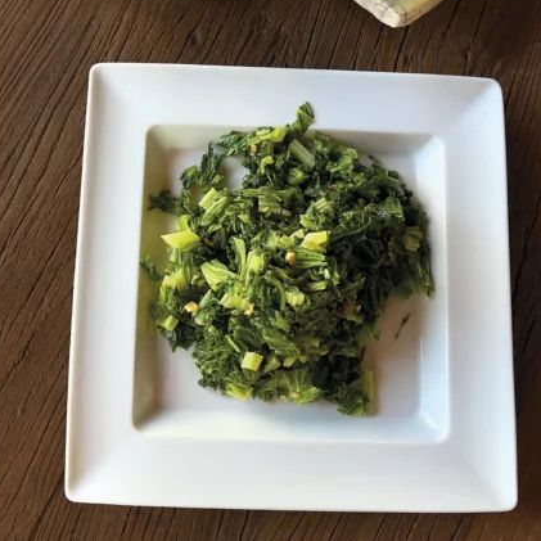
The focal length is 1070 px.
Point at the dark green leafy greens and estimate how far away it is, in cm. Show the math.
Location: (288, 266)
Edges: (242, 397), (329, 138)
Size in pixels = sqrt((329 - 242)^2 + (397 - 138)^2) = 273 px
Physical size: about 15.3 cm
Depth = focal length * physical size / size in pixels = 1070 * 15.3 / 273 = 60.0 cm
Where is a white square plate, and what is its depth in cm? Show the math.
Location: (293, 442)
Edges: (81, 215), (513, 400)
Size in pixels = sqrt((513 - 81)^2 + (400 - 215)^2) = 470 px
Physical size: about 26.6 cm
Depth = focal length * physical size / size in pixels = 1070 * 26.6 / 470 = 60.6 cm
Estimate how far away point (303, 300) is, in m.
0.56
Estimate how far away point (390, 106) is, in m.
0.62
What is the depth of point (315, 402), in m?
0.61
